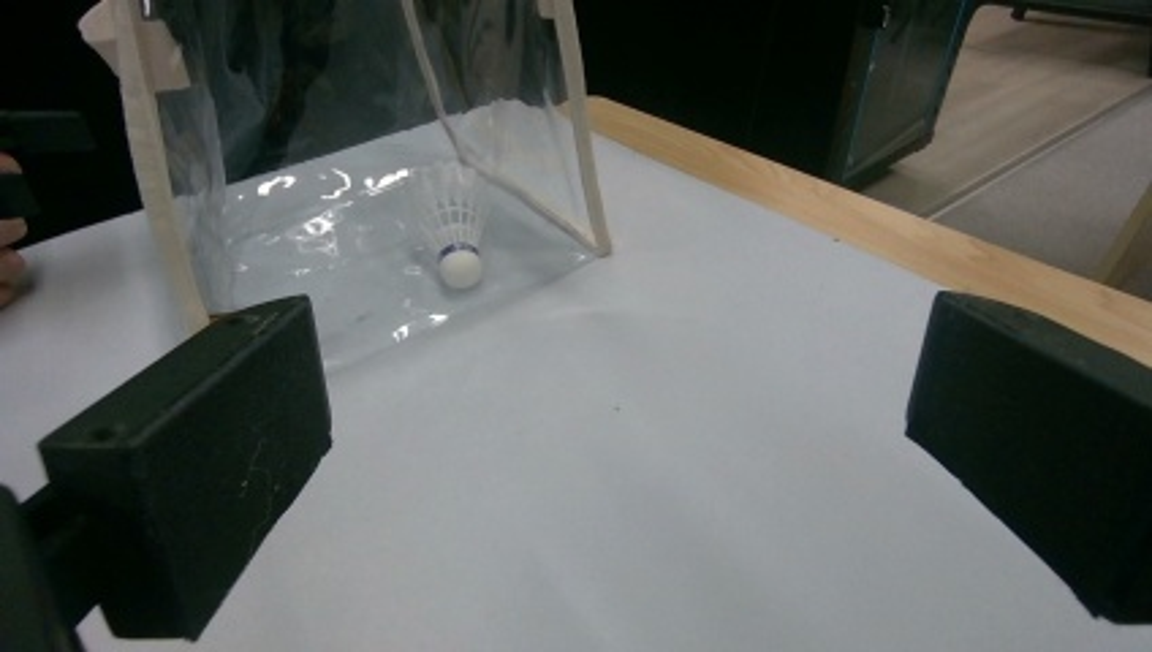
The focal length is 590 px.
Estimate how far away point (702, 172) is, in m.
0.52
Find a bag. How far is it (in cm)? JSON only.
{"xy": [362, 142], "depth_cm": 48.3}
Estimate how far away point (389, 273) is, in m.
0.40
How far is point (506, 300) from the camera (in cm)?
36.5
